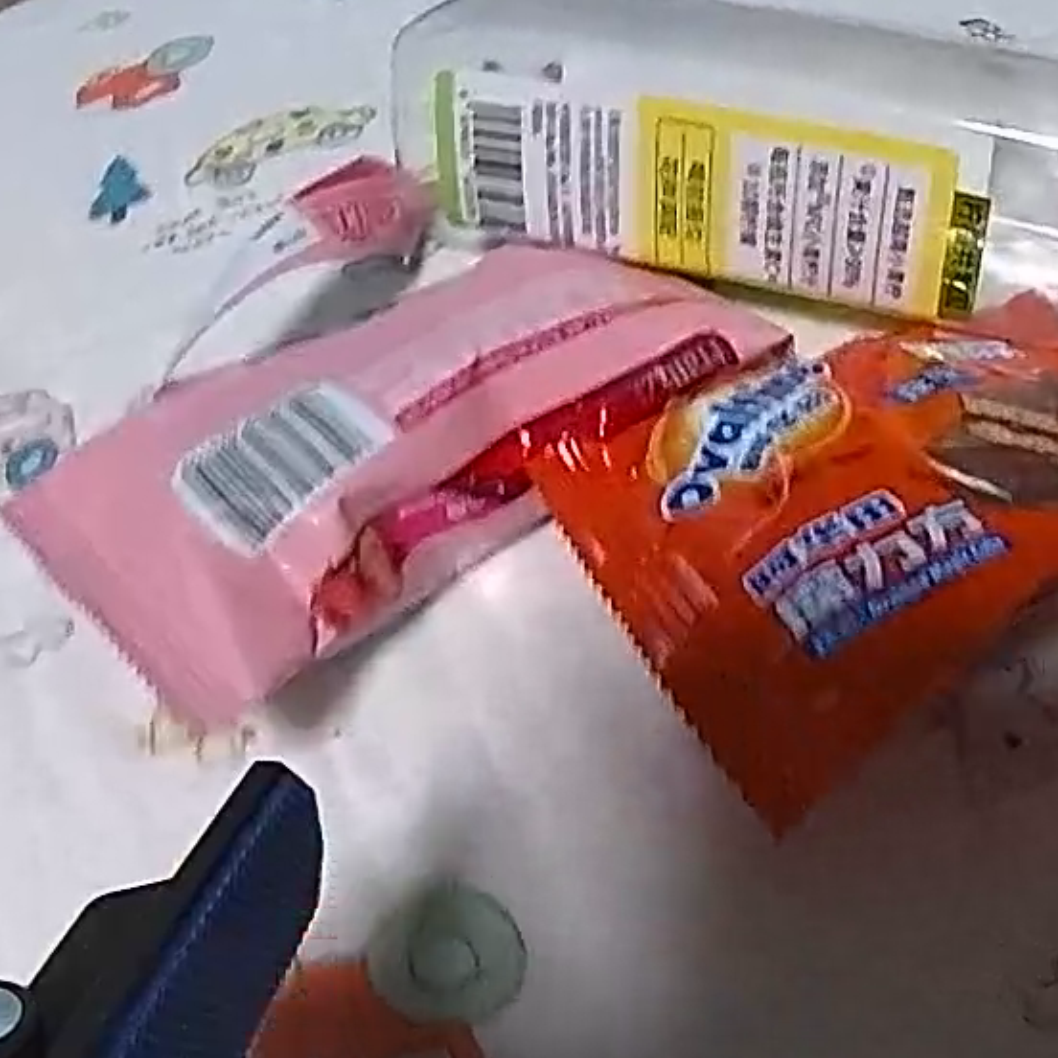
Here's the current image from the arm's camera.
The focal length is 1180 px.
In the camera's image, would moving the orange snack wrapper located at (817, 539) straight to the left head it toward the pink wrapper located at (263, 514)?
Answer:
yes
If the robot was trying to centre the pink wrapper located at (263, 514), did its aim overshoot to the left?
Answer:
no
